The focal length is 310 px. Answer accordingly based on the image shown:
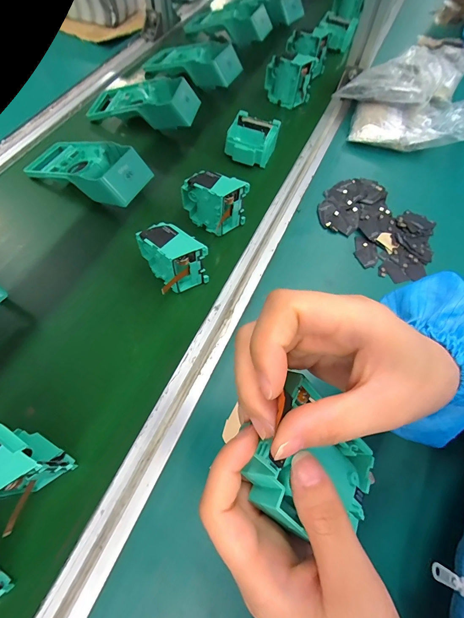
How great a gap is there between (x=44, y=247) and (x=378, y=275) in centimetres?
45.5

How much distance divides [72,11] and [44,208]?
56.2 cm

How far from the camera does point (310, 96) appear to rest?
591 millimetres

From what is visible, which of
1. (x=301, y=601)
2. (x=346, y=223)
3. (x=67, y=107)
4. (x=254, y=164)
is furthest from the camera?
(x=67, y=107)

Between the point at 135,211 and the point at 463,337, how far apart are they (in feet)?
1.446

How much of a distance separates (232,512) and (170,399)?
0.662ft

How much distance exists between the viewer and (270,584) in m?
0.126

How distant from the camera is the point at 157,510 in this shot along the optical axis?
0.285 m

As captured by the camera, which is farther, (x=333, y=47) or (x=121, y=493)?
(x=333, y=47)

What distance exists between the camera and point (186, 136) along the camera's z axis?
1.798 ft

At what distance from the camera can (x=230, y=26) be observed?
2.117 feet

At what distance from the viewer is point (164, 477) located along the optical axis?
0.296 meters

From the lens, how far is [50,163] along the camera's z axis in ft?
1.517

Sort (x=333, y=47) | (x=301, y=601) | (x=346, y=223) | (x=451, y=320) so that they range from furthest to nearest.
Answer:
(x=333, y=47), (x=346, y=223), (x=451, y=320), (x=301, y=601)

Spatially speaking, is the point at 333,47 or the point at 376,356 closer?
the point at 376,356

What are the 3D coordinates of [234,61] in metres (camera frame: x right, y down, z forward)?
(0.005, -0.469, 0.582)

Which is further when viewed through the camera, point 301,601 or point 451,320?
point 451,320

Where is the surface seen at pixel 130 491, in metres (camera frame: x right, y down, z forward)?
(-0.095, 0.171, 0.287)

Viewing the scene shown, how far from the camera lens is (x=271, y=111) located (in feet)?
1.939

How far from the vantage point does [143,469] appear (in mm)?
296

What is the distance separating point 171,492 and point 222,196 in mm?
327

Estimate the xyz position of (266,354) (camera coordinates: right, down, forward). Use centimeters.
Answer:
(1.4, 1.8, 12.3)

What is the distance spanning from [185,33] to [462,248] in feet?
3.687
